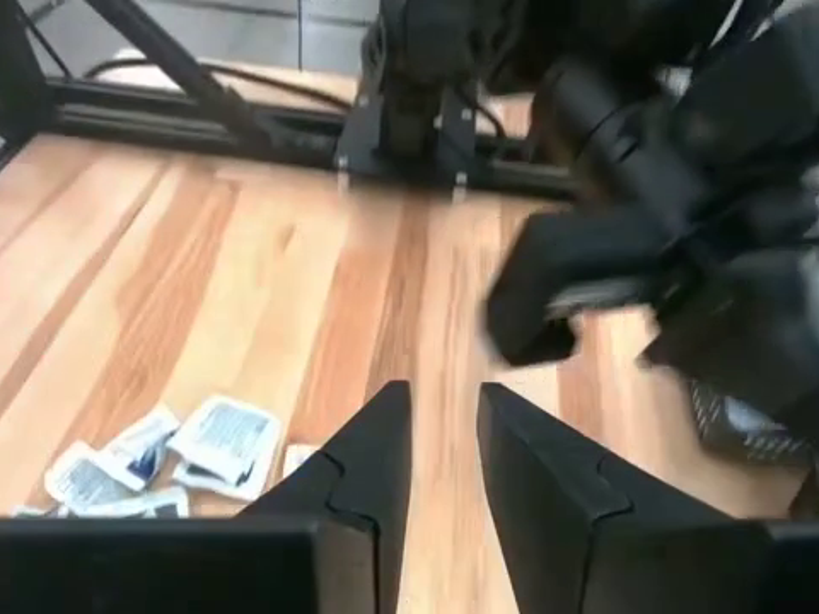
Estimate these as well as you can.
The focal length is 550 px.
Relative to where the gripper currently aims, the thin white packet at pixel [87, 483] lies 18.6 cm left and 14.9 cm down.
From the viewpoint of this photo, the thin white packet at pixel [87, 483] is 31.5 cm away.
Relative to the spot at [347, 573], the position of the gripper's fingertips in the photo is higher.
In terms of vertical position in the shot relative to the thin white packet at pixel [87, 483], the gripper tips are further up.
